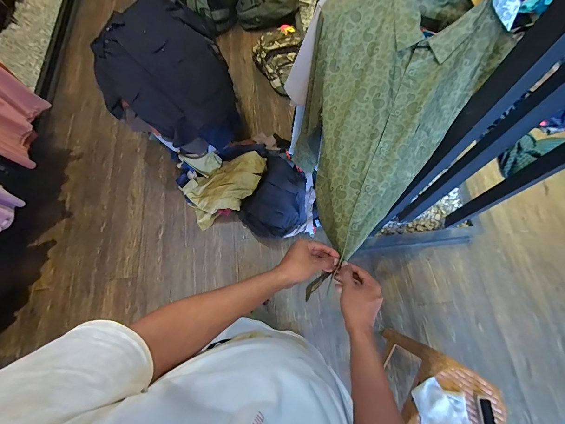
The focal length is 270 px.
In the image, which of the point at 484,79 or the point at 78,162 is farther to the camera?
the point at 78,162

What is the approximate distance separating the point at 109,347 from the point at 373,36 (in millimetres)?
699

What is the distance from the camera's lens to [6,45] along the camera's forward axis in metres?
1.687

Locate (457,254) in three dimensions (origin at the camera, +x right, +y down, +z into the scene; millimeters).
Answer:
(937, 225, 1439)

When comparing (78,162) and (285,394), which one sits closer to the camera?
(285,394)

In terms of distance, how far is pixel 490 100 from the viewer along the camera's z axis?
1.762ft

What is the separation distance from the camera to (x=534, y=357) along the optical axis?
4.225 ft

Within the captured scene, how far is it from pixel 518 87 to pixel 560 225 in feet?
5.181

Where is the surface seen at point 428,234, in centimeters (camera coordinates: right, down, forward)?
(77.5, 11.7, 143.3)

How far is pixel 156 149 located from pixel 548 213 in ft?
7.644

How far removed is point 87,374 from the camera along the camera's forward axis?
0.881ft

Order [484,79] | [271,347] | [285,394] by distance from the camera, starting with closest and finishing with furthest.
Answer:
[285,394], [271,347], [484,79]

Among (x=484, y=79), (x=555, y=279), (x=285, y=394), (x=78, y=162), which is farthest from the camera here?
(x=78, y=162)

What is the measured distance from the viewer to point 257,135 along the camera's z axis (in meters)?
1.682

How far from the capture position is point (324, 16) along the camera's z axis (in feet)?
1.935

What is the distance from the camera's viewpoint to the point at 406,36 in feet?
1.739

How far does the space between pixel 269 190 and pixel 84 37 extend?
180.0 centimetres

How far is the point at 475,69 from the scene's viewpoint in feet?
1.831

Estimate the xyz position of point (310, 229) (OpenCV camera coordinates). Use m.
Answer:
(0.150, 0.097, 1.457)

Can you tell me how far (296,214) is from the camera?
1401 millimetres

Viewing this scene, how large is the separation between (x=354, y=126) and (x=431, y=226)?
42.96 inches

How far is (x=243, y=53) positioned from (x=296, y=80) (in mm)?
1413

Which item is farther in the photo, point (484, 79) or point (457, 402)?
point (457, 402)
